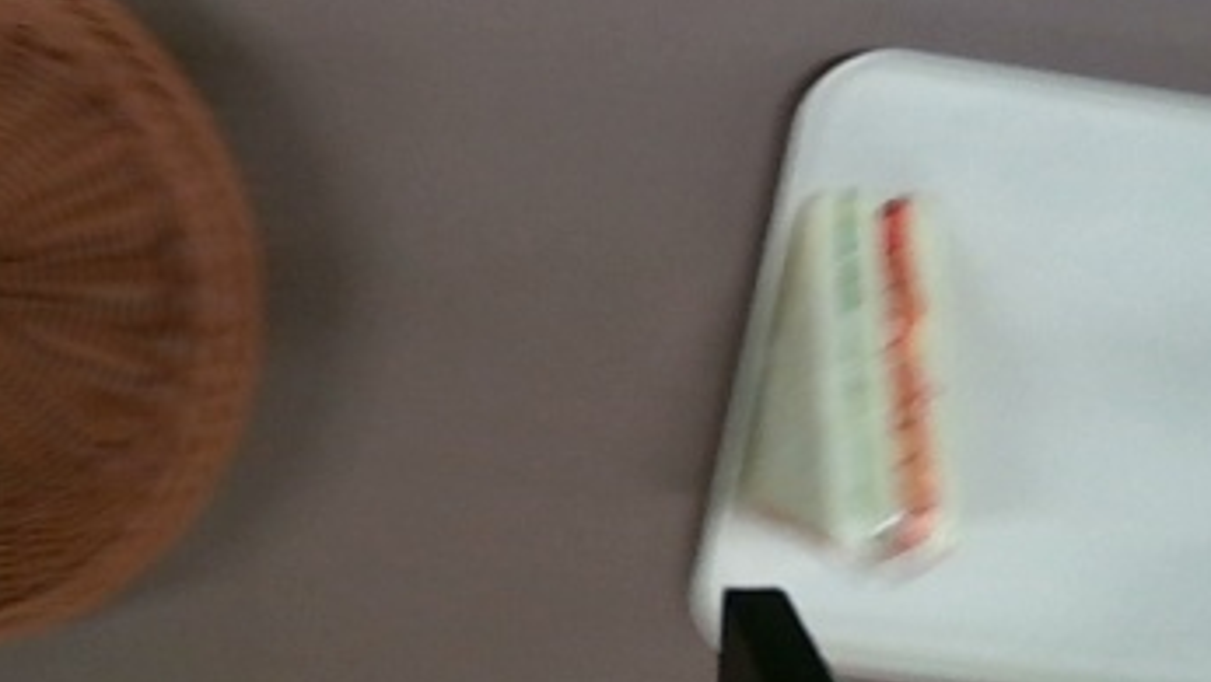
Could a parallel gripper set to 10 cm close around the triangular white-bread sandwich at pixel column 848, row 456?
yep
